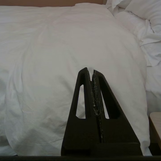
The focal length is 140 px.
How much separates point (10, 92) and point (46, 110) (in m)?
0.138

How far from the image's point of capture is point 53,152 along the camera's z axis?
34.9 centimetres

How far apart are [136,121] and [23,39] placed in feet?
1.671

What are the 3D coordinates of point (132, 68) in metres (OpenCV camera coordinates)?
(0.132, -0.031, 0.370)

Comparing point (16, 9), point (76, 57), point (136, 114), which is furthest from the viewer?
point (16, 9)

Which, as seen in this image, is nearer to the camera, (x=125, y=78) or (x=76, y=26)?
(x=125, y=78)

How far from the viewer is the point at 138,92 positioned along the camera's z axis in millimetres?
352

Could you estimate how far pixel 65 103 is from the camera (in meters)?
0.336

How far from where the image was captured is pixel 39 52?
0.433 meters

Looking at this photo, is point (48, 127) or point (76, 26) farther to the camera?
point (76, 26)

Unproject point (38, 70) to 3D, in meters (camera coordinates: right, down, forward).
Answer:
(-0.110, -0.025, 0.382)

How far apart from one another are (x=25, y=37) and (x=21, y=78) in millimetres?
280

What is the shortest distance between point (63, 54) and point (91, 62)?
8.6cm

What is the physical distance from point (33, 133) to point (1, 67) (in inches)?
9.09

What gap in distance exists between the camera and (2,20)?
96.2 centimetres

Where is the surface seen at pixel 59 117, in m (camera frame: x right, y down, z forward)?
(-0.048, 0.086, 0.336)

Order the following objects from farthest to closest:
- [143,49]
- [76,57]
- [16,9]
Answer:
[16,9]
[143,49]
[76,57]

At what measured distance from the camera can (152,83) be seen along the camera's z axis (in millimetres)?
420

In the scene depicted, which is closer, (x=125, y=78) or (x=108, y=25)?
(x=125, y=78)

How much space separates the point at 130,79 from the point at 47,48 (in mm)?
257

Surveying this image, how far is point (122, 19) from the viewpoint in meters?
0.840

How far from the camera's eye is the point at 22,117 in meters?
0.368

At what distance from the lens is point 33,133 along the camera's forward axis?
345 millimetres
